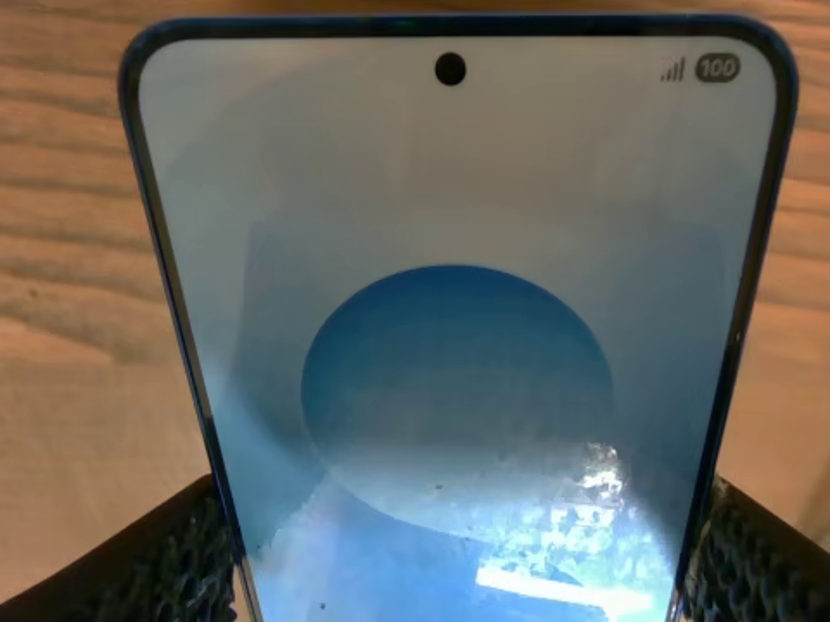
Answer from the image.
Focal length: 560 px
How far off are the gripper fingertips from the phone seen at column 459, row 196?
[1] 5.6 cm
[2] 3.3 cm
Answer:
1
